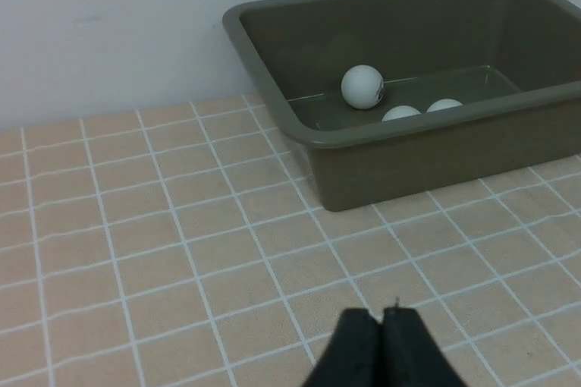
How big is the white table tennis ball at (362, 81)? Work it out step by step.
Real size ≈ 3.9 cm
Edge pixels: (362, 65), (362, 108)
Size in pixels = 108 - 65 = 43 px
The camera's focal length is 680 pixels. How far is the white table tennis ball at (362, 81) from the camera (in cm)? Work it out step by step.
Depth = focal length × real size / size in pixels = 680 × 3.9 / 43 = 61.7 cm
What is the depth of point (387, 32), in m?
0.648
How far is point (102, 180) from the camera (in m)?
0.543
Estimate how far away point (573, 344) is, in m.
0.431
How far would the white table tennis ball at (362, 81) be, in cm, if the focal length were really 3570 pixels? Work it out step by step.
Depth = focal length × real size / size in pixels = 3570 × 3.9 / 43 = 323.8 cm
